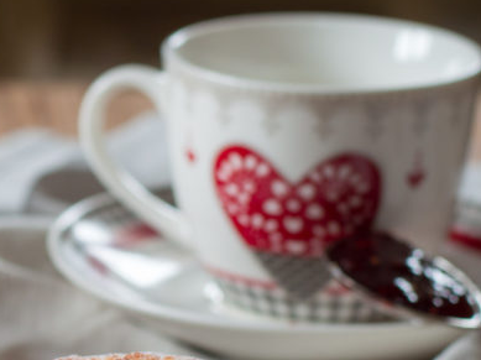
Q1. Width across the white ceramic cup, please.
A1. ~3.3 in

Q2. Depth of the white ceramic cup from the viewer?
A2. ~20.0 in

